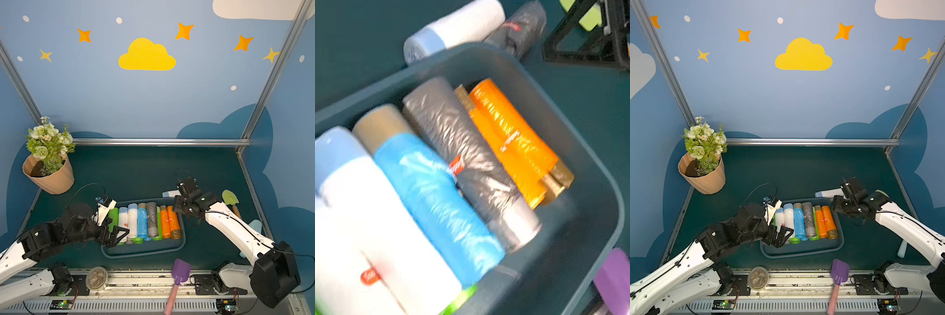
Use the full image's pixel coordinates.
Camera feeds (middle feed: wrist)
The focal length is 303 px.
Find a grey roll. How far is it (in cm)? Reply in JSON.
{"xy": [523, 28], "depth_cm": 40.1}
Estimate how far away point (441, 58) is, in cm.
30.0
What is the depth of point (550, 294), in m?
0.292
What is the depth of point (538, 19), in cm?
41.7
